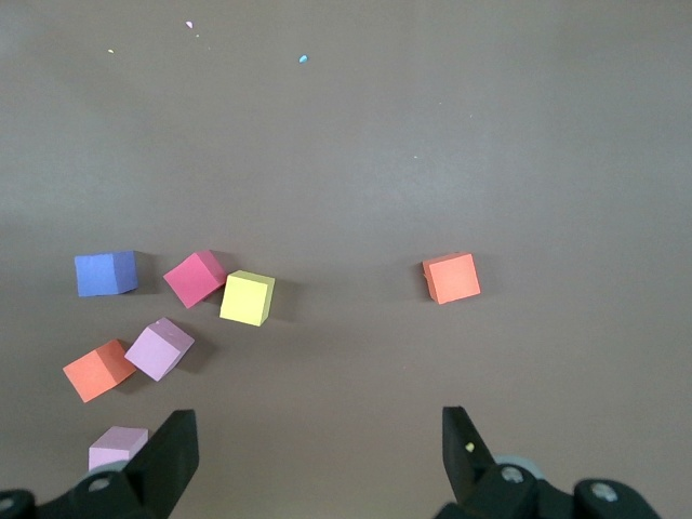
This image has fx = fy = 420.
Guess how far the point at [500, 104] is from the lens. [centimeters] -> 62.1cm
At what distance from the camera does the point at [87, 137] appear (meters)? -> 0.638m
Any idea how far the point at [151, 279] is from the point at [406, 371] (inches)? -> 16.9in
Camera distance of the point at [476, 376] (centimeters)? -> 66.6cm
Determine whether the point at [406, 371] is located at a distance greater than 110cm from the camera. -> no
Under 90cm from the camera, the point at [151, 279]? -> yes
